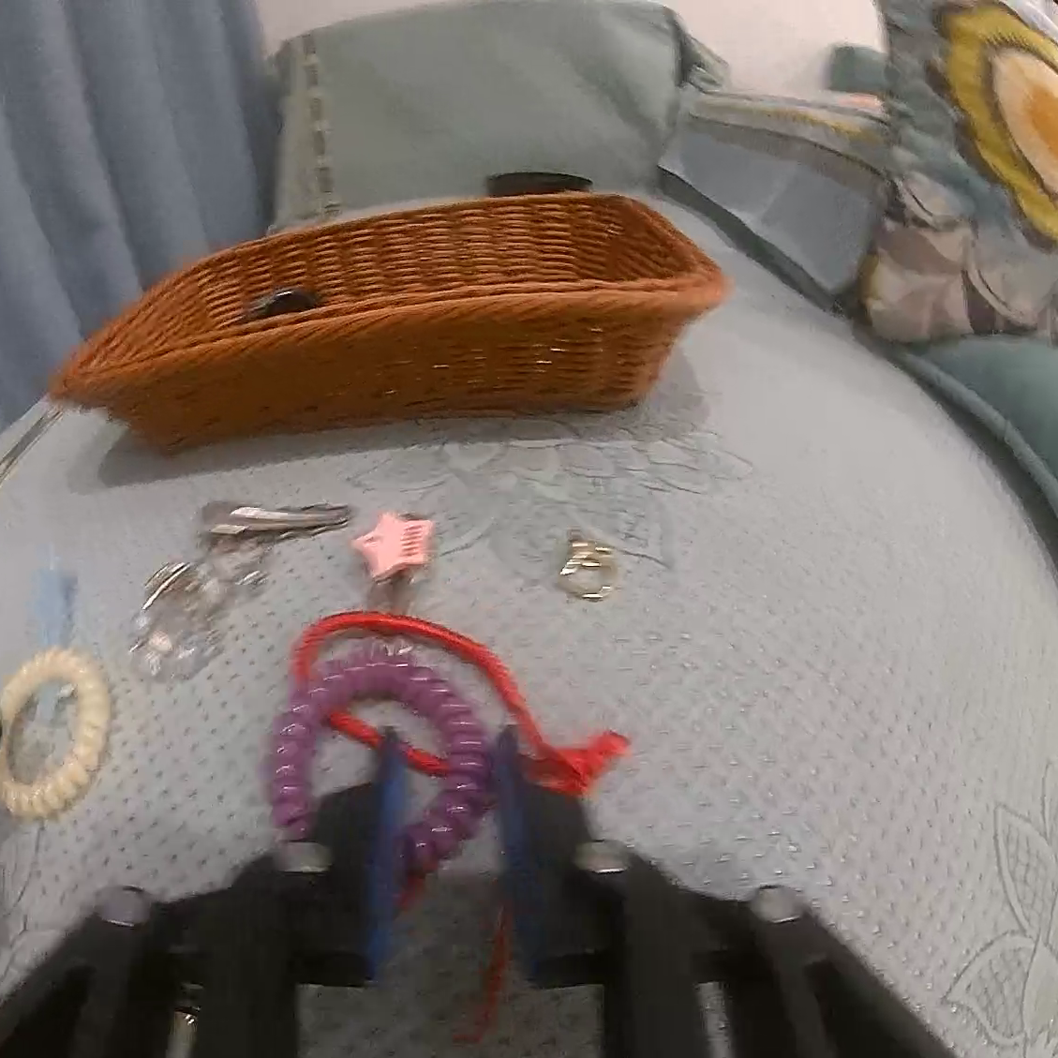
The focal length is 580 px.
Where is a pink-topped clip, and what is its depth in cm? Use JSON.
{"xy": [397, 543], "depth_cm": 16.6}
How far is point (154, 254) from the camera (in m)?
0.67
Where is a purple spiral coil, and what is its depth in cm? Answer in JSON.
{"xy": [371, 674], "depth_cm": 14.3}
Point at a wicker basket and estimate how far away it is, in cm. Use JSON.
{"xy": [533, 302], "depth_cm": 16.2}
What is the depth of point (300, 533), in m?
0.19
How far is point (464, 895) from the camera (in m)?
0.11
